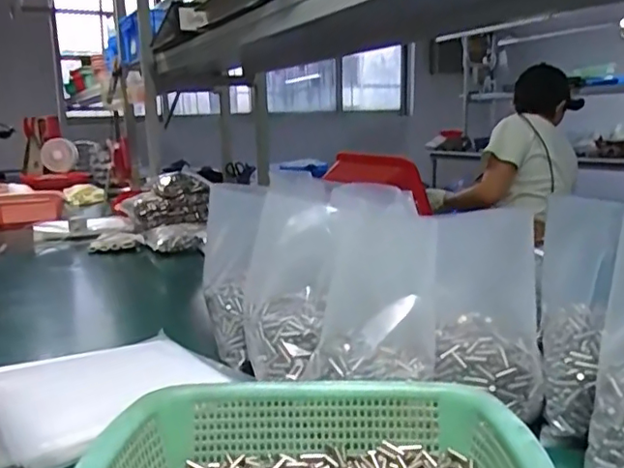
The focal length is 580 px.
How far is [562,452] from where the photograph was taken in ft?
1.740

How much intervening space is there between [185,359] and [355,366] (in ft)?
0.800

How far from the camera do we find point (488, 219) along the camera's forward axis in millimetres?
540

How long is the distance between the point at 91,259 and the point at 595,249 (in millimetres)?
1161

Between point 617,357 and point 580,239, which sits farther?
point 580,239

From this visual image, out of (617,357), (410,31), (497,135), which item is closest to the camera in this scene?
(617,357)

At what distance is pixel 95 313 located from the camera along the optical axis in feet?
4.763

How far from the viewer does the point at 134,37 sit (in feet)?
5.319

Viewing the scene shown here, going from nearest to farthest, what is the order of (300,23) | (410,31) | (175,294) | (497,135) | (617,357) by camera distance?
(617,357)
(300,23)
(410,31)
(175,294)
(497,135)

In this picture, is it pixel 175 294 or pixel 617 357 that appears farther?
pixel 175 294

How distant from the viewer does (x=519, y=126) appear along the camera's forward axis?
160.9 cm

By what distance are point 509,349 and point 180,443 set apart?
0.307 meters

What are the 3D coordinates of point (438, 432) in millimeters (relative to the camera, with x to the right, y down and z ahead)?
(107, 167, 487)

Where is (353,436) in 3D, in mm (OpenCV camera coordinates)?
(36, 173, 494)

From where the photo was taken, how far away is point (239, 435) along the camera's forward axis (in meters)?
0.498

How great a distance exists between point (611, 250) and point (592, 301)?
0.169 ft

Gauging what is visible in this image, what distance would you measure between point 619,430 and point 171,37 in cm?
110.1

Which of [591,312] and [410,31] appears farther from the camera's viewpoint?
[410,31]

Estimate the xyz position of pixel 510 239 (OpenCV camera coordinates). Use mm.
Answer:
(184, 5, 537)

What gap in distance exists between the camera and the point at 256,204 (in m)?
0.731

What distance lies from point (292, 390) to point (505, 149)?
130.7 cm

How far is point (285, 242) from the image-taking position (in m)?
0.699

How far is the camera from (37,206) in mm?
1720
